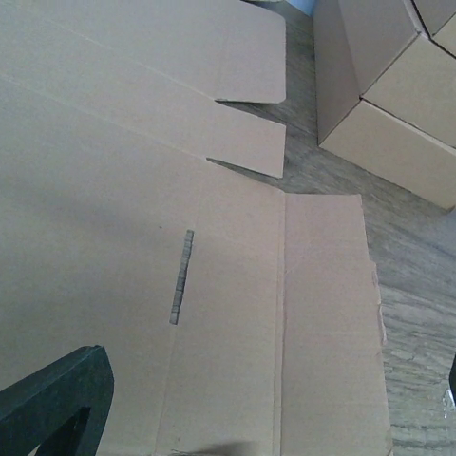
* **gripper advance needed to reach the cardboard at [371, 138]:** 26.5cm
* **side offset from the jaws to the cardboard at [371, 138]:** right 8.2cm
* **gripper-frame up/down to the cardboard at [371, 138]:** up 0.7cm
